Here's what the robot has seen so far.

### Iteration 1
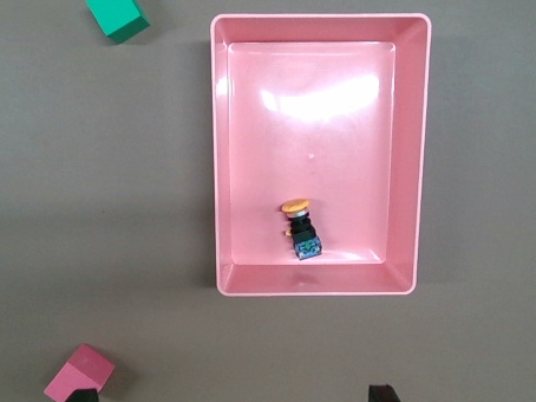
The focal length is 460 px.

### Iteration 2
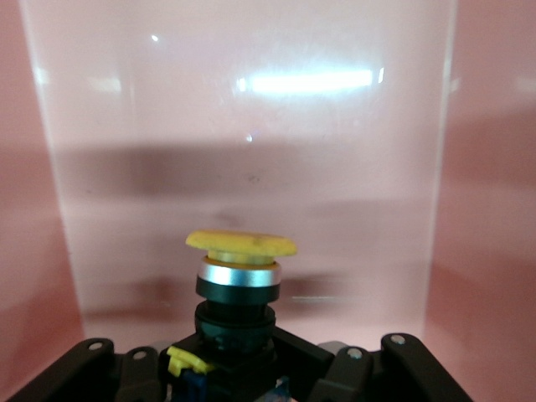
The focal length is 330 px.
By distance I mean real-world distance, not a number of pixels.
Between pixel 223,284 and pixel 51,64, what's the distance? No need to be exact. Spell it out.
Fifteen centimetres
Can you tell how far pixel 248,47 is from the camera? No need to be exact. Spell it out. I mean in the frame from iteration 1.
Sixty centimetres
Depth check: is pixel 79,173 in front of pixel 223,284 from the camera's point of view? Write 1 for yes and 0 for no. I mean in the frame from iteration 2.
0
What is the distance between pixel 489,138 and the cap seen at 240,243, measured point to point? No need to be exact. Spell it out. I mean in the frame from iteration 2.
Twelve centimetres
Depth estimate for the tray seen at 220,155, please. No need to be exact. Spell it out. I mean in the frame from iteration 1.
Fifty-five centimetres
